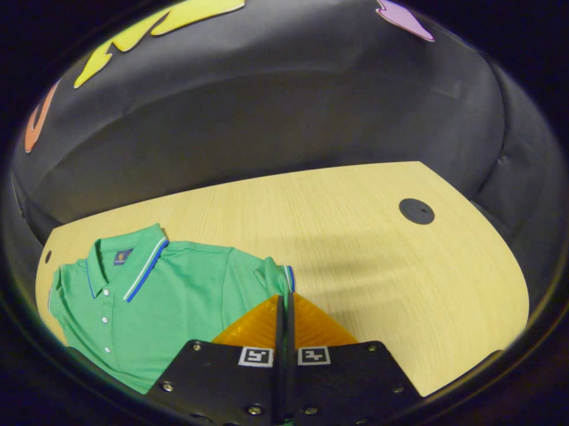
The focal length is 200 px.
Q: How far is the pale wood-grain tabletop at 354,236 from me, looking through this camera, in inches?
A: About 7.4 inches.
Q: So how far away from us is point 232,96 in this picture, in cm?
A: About 20.8 centimeters.
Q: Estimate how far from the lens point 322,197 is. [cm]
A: About 24.5 centimeters.
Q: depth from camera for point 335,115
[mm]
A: About 250 millimeters.
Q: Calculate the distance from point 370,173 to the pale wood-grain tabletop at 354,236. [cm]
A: About 15.3 centimeters.
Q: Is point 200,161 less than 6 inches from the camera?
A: No.
